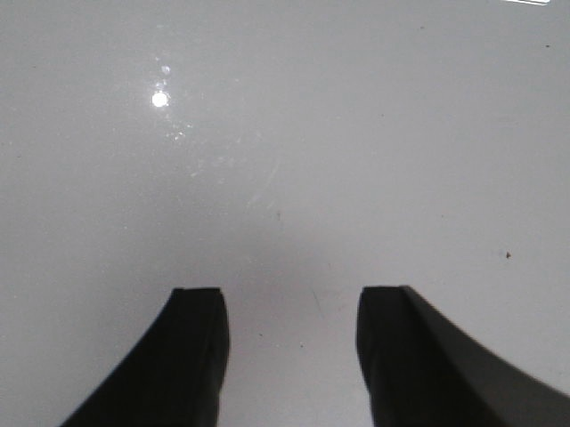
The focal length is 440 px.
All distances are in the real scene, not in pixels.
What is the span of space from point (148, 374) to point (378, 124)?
26.4 centimetres

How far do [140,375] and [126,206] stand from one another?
8.60 inches

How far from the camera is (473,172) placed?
0.998 feet

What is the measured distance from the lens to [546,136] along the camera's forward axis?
0.316 meters

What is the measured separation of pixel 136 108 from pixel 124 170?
46mm

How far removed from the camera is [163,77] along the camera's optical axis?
0.313 metres

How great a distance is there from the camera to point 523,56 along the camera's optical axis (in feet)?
1.109

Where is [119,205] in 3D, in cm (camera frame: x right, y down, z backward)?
(-10.4, 0.1, -28.2)

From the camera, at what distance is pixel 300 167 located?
0.298 m

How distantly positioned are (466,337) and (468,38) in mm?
316

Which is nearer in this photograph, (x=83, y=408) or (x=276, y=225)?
(x=83, y=408)

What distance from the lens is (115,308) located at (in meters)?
0.262

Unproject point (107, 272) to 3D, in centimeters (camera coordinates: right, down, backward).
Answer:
(-10.6, 4.2, -26.8)

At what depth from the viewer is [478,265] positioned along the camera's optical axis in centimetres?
28.3

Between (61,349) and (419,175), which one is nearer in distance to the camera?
(61,349)

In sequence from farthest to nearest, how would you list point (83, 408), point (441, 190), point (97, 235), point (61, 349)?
point (441, 190)
point (97, 235)
point (61, 349)
point (83, 408)

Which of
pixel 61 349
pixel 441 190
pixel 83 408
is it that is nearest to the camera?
pixel 83 408

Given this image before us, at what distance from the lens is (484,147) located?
311mm

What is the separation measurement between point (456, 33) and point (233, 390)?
301 mm

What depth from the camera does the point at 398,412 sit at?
0.077 meters

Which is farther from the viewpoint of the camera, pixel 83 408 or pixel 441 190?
pixel 441 190

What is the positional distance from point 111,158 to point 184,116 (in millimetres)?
56

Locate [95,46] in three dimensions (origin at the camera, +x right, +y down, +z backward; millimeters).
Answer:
(-134, -113, -318)
